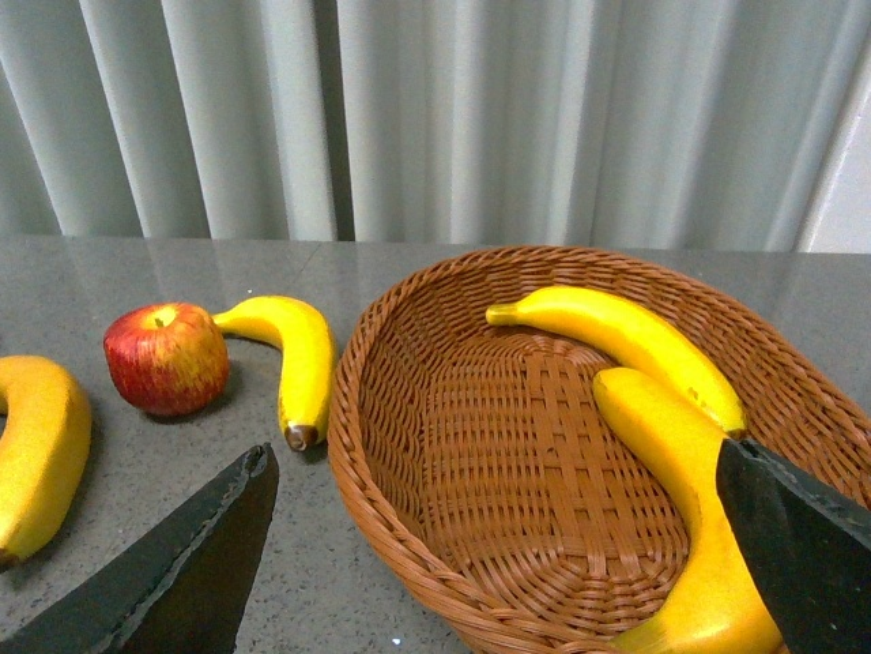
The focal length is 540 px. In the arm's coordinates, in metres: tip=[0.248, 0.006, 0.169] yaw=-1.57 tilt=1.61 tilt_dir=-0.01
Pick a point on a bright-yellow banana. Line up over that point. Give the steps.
Bright-yellow banana: at (600, 319)
Where the gripper would land: below the picture
Error right in the picture: about 0.107 m
Error up in the picture: about 0.269 m
Picture right, in the arm's axes = (cos(yaw), sin(yaw)) = (cos(-1.57), sin(-1.57)) = (0.001, -1.000)
Picture up, in the arm's axes = (-sin(yaw), cos(yaw)) = (1.000, 0.001)
Move = error right * picture right + error up * picture up = 0.107 * (0.001, -1.000) + 0.269 * (1.000, 0.001) = (0.269, -0.107) m
Target = tip + move = (0.248, 0.006) + (0.269, -0.107) = (0.517, -0.101) m
Distance to move = sqrt(0.269^2 + (-0.107)^2) = 0.289 m
Lined up already (within 0.02 m)? 0.289 >= 0.02, so no
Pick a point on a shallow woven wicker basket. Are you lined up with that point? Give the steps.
Shallow woven wicker basket: at (485, 480)
Where the gripper would land: below the picture
Error right in the picture: about 0.016 m
Error up in the picture: about 0.146 m
Picture right, in the arm's axes = (cos(yaw), sin(yaw)) = (cos(-1.57), sin(-1.57)) = (0.001, -1.000)
Picture up, in the arm's axes = (-sin(yaw), cos(yaw)) = (1.000, 0.001)
Move = error right * picture right + error up * picture up = 0.016 * (0.001, -1.000) + 0.146 * (1.000, 0.001) = (0.146, -0.016) m
Target = tip + move = (0.248, 0.006) + (0.146, -0.016) = (0.394, -0.010) m
Distance to move = sqrt(0.146^2 + (-0.016)^2) = 0.147 m
Lined up (within 0.02 m)? 0.147 >= 0.02, so no
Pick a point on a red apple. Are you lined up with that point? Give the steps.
Red apple: at (168, 360)
Where the gripper would land: below the picture
Error right in the picture: about -0.173 m
Error up in the picture: about 0.204 m
Picture right, in the arm's axes = (cos(yaw), sin(yaw)) = (cos(-1.57), sin(-1.57)) = (0.001, -1.000)
Picture up, in the arm's axes = (-sin(yaw), cos(yaw)) = (1.000, 0.001)
Move = error right * picture right + error up * picture up = -0.173 * (0.001, -1.000) + 0.204 * (1.000, 0.001) = (0.204, 0.173) m
Target = tip + move = (0.248, 0.006) + (0.204, 0.173) = (0.452, 0.179) m
Distance to move = sqrt(0.204^2 + 0.173^2) = 0.267 m
Lined up (within 0.02 m)? 0.267 >= 0.02, so no
